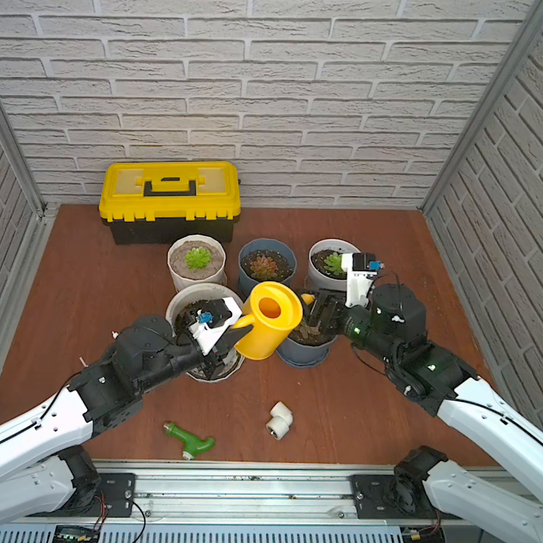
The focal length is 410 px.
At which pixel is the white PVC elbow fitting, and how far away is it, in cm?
(281, 418), 82.1 cm
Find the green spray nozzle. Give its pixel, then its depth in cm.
(192, 446), 79.9 cm
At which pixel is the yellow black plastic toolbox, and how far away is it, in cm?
(142, 202), 101.7 cm
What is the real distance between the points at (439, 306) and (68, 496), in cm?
91.5
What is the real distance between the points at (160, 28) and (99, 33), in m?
0.132
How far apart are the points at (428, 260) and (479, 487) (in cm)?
65.1
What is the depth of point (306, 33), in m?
0.878
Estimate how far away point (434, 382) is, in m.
0.536
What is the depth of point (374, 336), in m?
0.621
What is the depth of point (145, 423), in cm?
84.1
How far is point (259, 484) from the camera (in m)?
0.784
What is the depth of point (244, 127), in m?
1.062
